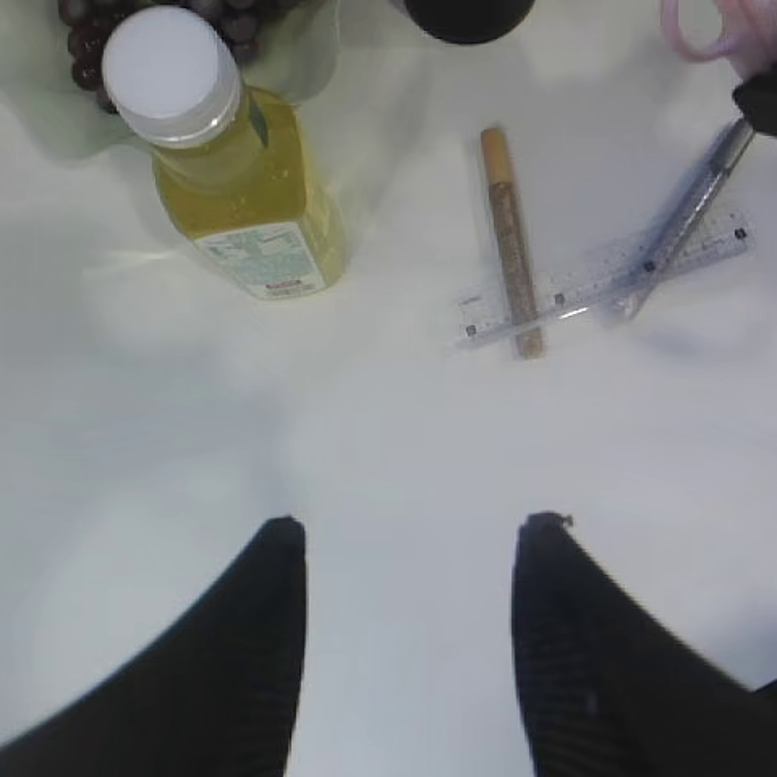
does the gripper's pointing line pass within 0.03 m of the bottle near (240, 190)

nope

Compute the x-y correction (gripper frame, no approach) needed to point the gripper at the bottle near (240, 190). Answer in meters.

left by 0.062 m / up by 0.025 m

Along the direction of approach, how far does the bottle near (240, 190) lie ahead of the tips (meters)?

0.204 m

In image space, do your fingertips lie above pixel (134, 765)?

yep

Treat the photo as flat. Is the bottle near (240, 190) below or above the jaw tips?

above

